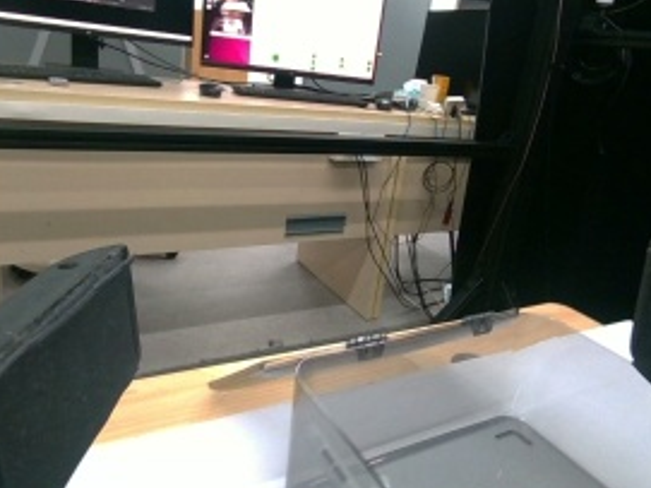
* **closest to lens, the surface at column 553, row 32 or the surface at column 301, row 87:** the surface at column 553, row 32
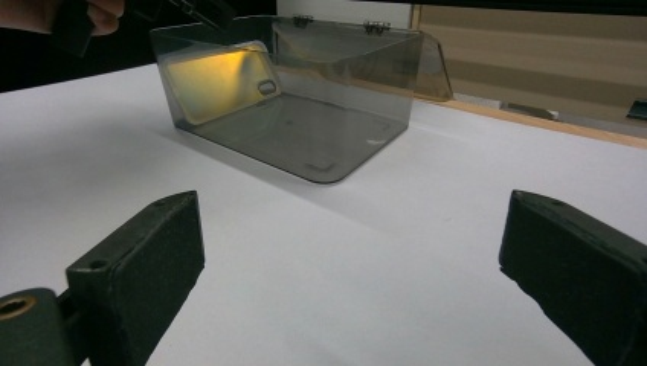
* **closest to lens, the surface at column 554, row 305 or the surface at column 386, row 90:** the surface at column 554, row 305
